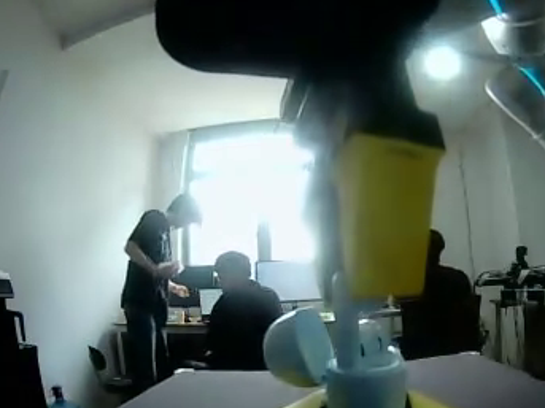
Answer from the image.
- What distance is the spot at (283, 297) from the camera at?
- 222 cm
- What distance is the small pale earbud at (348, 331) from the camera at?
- 9 cm
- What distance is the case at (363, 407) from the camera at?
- 8 cm
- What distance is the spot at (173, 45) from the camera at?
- 14 cm
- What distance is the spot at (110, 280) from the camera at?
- 227 cm
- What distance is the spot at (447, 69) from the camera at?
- 221 cm
